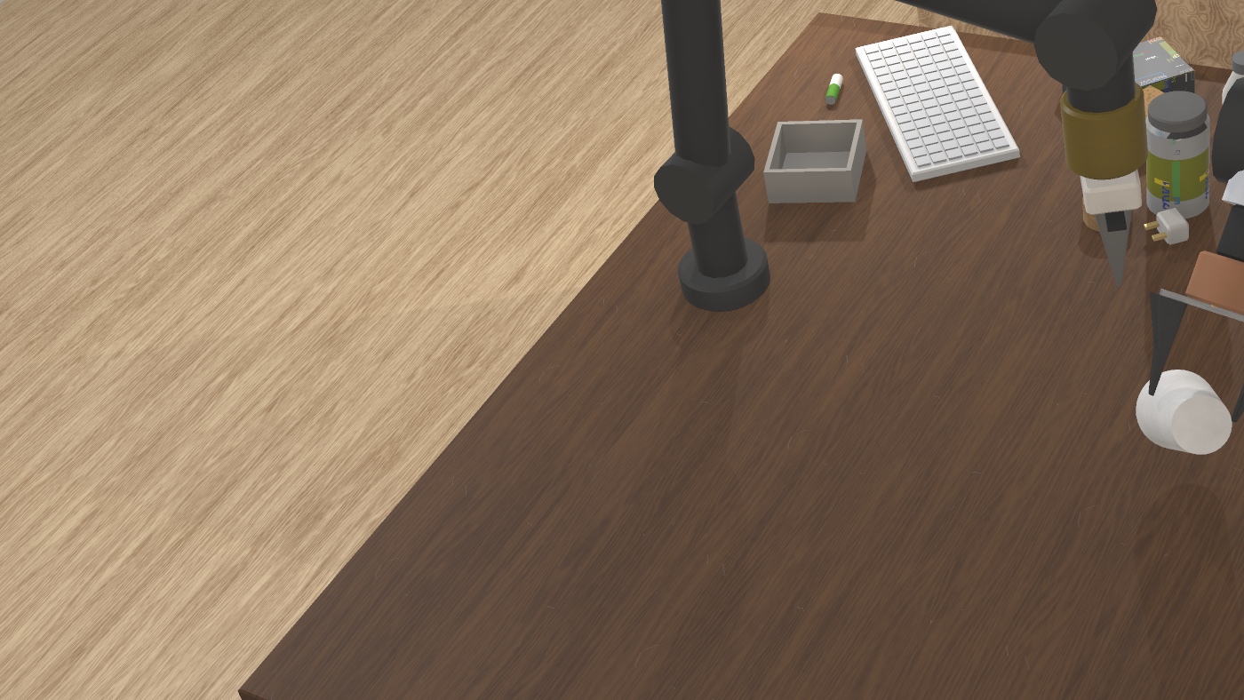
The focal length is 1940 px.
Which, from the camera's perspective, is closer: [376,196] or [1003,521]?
[1003,521]

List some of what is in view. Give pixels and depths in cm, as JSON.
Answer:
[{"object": "cup", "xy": [1184, 414], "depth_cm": 177.0}, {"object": "charger", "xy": [1169, 226], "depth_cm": 211.7}]

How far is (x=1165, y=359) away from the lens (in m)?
1.81

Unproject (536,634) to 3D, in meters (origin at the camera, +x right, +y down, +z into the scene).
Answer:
(-0.083, 0.274, 1.870)

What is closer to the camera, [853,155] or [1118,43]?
[1118,43]

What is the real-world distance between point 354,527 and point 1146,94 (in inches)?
53.51

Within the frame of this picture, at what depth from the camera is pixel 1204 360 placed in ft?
6.51

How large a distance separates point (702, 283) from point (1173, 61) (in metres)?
0.65

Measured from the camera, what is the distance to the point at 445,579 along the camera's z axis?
1.95 metres

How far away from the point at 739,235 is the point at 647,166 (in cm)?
141.7

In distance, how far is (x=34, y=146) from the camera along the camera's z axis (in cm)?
403.7

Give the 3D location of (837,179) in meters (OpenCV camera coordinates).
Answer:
(0.253, -0.200, 2.284)

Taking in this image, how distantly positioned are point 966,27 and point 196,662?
147.5 cm

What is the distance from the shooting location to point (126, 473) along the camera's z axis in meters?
3.17

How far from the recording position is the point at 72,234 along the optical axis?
3.75 metres

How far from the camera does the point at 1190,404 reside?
5.804 ft

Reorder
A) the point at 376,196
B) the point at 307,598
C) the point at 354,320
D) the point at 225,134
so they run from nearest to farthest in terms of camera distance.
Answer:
the point at 307,598
the point at 354,320
the point at 376,196
the point at 225,134

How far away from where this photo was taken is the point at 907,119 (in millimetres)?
2379
